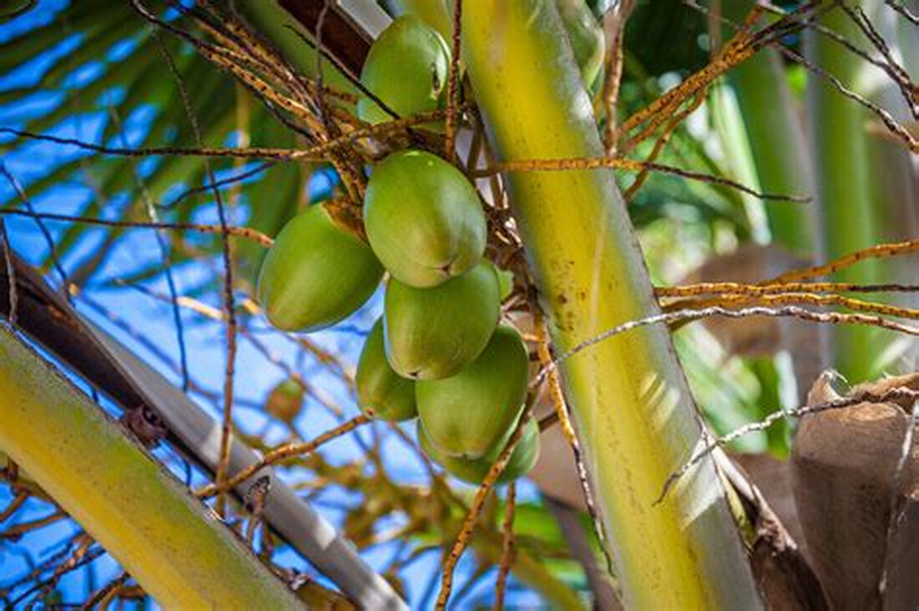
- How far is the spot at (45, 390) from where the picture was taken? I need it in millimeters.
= 2744
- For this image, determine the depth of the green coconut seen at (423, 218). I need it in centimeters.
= 278.4
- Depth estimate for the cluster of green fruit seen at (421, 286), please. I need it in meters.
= 2.873
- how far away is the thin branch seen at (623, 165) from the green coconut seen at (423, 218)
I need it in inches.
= 11.6
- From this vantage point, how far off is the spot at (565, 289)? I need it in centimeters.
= 293.9
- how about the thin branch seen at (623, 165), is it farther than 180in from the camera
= no
